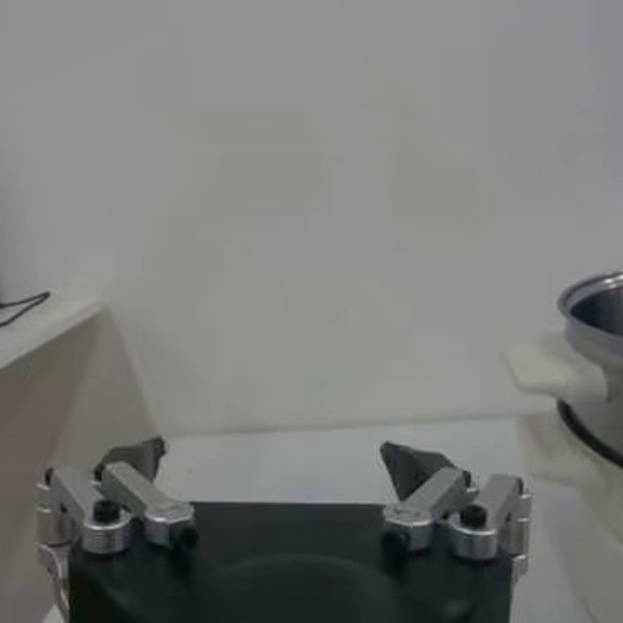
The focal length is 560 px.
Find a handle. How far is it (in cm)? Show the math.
Position in the image: (552, 373)
Edges: (505, 353), (607, 380)
Apparent size = √((607 − 505)² + (380 − 353)²) = 106 px
Physical size ≈ 6.7 cm
Distance from the camera = focal length × physical size ÷ apparent size = 560 × 6.7 ÷ 106 = 35.4 cm
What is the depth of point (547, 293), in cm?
65.5
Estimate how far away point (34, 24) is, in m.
0.702
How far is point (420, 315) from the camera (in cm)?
68.8
